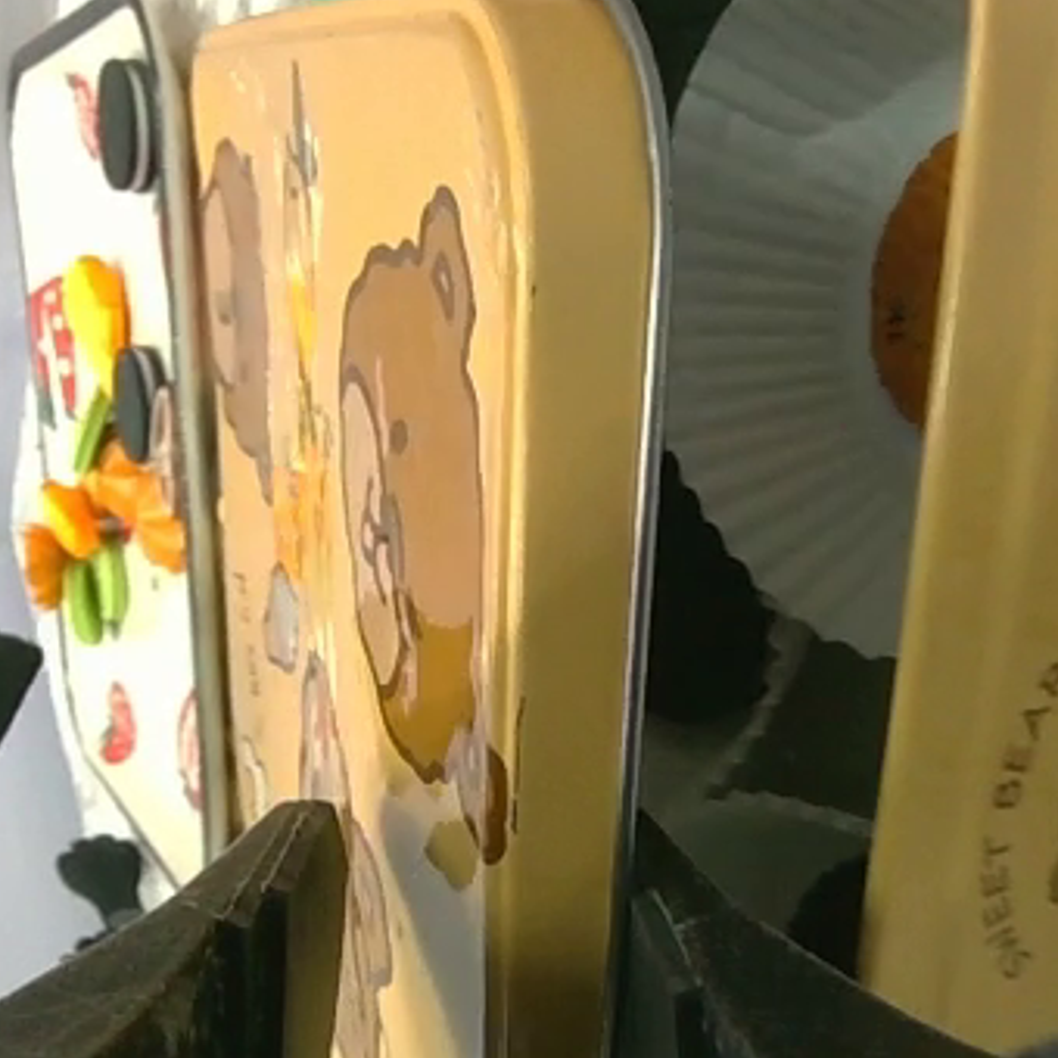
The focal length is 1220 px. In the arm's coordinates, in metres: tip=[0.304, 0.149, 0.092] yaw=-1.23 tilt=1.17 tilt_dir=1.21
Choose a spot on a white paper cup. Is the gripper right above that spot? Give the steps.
White paper cup: at (795, 300)
Spot straight below the gripper: (459, 841)
Error right in the image ≈ -0.007 m, ignoring height (the point only appears right of the landing spot because of the viewpoint)
Error up in the image ≈ 0.065 m
Image right, in the arm's axes = (cos(yaw), sin(yaw)) = (cos(-1.23), sin(-1.23)) = (0.334, -0.942)
Image up, in the arm's axes = (-sin(yaw), cos(yaw)) = (0.942, 0.334)
Move = error right · image right + error up · image up = -0.007 · (0.334, -0.942) + 0.065 · (0.942, 0.334) = (0.059, 0.028) m
Target = tip + move = (0.304, 0.149) + (0.059, 0.028) = (0.363, 0.177) m
Length of the move = √(0.059² + 0.028²) = 0.065 m
Lined up (within 0.02 m)? 0.065 ≥ 0.02, so no
